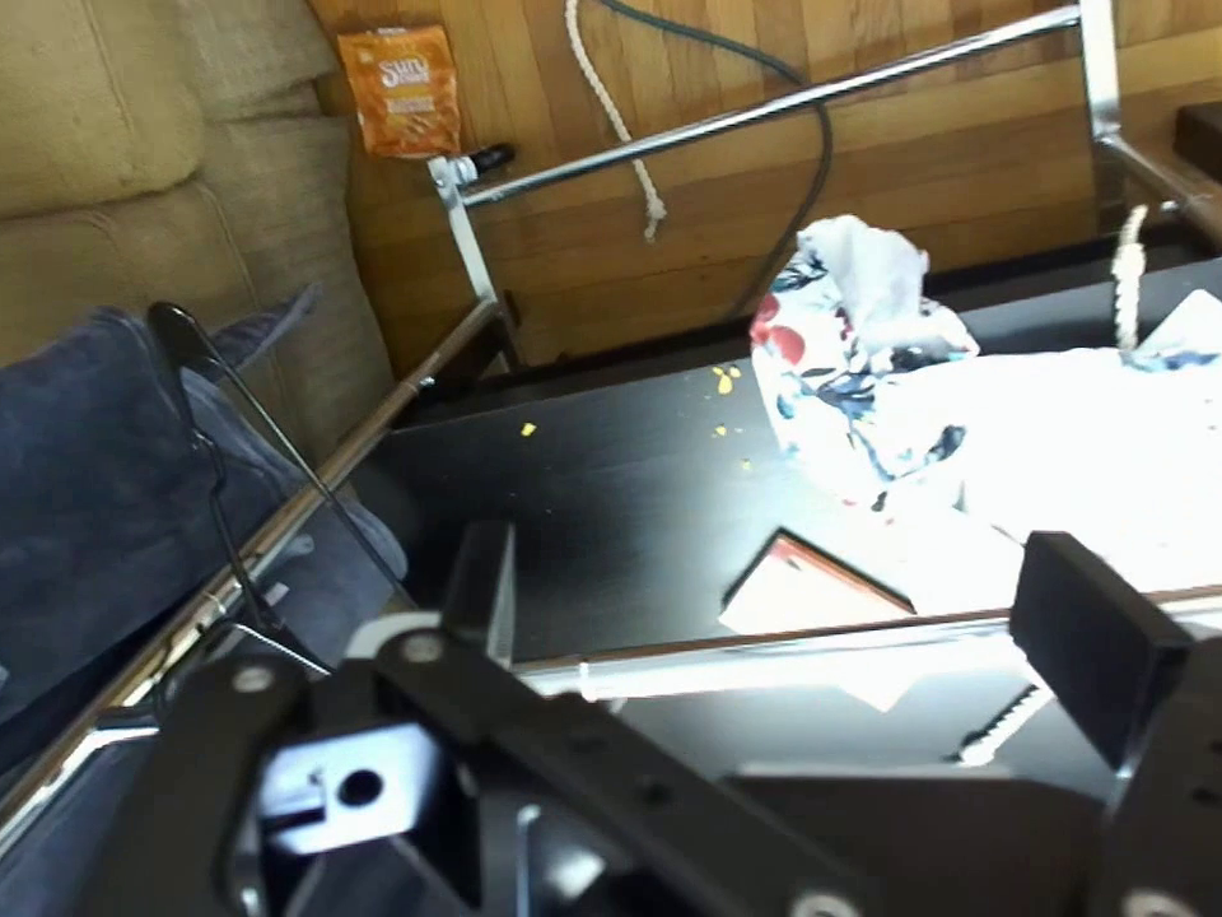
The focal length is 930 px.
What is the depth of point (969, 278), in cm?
77.0
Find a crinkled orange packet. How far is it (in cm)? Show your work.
Pixel: (401, 91)
Endpoints: (351, 100), (458, 86)
Apparent size = sqrt((458 - 351)^2 + (100 - 86)^2) = 108 px
True size: about 14.3 cm
Distance from the camera = focal length * true size / apparent size = 930 * 14.3 / 108 = 123.1 cm
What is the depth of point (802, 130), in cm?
110.4
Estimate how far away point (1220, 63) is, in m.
0.984
